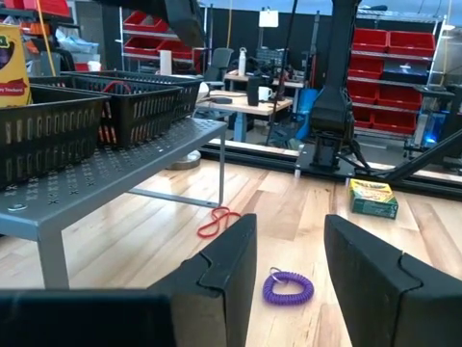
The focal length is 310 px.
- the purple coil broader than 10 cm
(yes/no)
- No
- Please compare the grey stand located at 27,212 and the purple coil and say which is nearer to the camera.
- The grey stand
